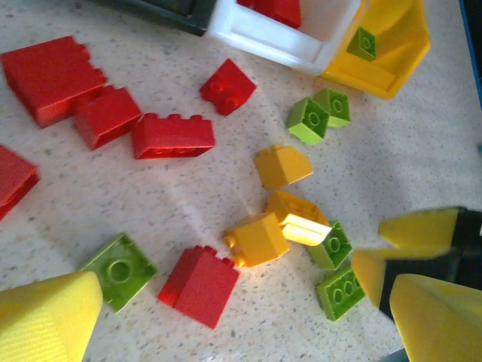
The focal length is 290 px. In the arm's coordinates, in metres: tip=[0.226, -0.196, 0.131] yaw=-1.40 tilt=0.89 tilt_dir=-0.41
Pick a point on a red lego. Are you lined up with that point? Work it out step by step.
Red lego: pixel (198, 288)
Going straight down, the gripper lands at: (152, 270)
Gap right in the image ≈ 0.027 m
Gap up in the image ≈ -0.011 m
Image right, in the arm's axes = (cos(yaw), sin(yaw)) = (cos(-1.40), sin(-1.40)) = (0.170, -0.985)
Image up, in the arm's axes = (-sin(yaw), cos(yaw)) = (0.985, 0.170)
Move = gap right * image right + gap up * image up = 0.027 * (0.170, -0.985) + (-0.011) * (0.985, 0.170) = (-0.006, -0.028) m
Goal = tip + move = (0.226, -0.196) + (-0.006, -0.028) = (0.220, -0.224) m
Distance to move = sqrt((-0.006)^2 + (-0.028)^2) = 0.029 m
Lined up (within 0.02 m)? 0.029 >= 0.02, so no
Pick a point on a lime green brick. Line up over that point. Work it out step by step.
Lime green brick: pixel (306, 124)
Going straight down, the gripper lands at: (152, 270)
Gap right in the image ≈ 0.134 m
Gap up in the image ≈ 0.126 m
Image right, in the arm's axes = (cos(yaw), sin(yaw)) = (cos(-1.40), sin(-1.40)) = (0.170, -0.985)
Image up, in the arm's axes = (-sin(yaw), cos(yaw)) = (0.985, 0.170)
Move = gap right * image right + gap up * image up = 0.134 * (0.170, -0.985) + 0.126 * (0.985, 0.170) = (0.147, -0.111) m
Goal = tip + move = (0.226, -0.196) + (0.147, -0.111) = (0.373, -0.307) m
Distance to move = sqrt(0.147^2 + (-0.111)^2) = 0.184 m
Lined up before the move (within 0.02 m)? 0.184 >= 0.02, so no
